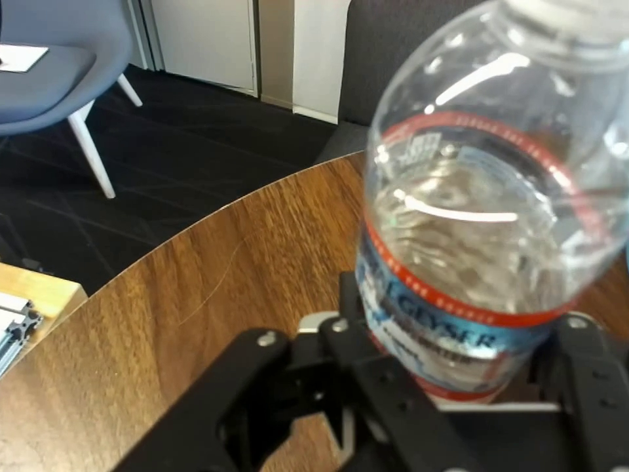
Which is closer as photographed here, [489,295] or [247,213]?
[489,295]

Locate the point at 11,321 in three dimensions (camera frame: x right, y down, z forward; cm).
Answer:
(-27.5, 7.8, 45.5)

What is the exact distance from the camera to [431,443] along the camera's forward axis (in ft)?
0.25

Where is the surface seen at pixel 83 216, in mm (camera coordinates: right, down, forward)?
(-674, -58, 1453)

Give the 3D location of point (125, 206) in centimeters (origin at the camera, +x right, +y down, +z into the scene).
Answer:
(-56.8, -8.8, 148.9)

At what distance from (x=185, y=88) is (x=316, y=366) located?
192.6cm

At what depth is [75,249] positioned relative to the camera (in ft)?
4.51

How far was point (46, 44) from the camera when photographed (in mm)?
1427

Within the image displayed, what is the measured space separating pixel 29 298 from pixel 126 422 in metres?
0.35

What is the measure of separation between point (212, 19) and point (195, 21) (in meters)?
0.07

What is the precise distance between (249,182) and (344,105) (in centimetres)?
43.0

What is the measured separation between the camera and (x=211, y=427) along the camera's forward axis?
0.296ft

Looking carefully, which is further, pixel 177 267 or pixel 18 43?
pixel 18 43

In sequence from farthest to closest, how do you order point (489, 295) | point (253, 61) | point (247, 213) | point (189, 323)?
point (253, 61), point (247, 213), point (189, 323), point (489, 295)

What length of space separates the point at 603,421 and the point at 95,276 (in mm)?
1398

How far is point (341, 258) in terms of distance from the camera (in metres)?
0.27

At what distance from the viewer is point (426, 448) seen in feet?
0.24

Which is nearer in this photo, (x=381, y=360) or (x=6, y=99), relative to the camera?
(x=381, y=360)

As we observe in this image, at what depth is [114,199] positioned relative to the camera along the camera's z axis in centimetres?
150.1

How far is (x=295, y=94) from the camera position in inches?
71.97

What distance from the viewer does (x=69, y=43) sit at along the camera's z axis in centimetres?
142.8

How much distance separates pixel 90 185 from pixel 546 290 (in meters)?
1.62

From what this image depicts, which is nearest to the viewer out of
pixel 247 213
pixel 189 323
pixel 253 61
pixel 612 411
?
pixel 612 411
